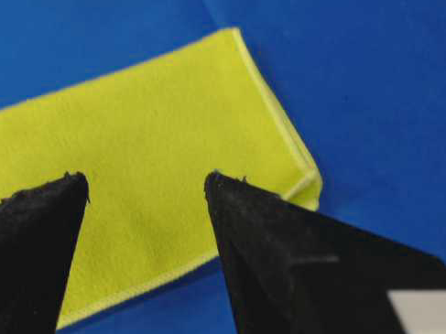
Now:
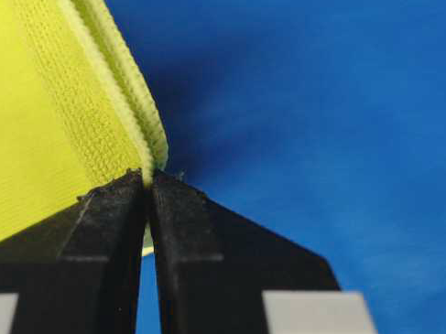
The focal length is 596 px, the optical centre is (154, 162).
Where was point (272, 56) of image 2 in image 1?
[314, 143]
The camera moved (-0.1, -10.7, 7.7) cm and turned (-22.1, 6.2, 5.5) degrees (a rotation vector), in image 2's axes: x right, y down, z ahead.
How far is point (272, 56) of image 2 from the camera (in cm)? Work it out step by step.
Same point in image 1: (314, 143)
Lens distortion: small
Without the rotation = (314, 143) rotated by (22.1, -6.2, -5.5) degrees = (243, -113)
Parallax in y = -113 - 56 = -169 px
Pixels from centre = -113 - 162 = -275 px
Depth = (focal length · move down - pixels from centre · move ahead) / parallax = (596 · (-10.7) - (-275) · 7.7) / (-169) = (-6377.2 - (-2117.5)) / (-169) = -4259.7 / (-169) = 25.2 cm
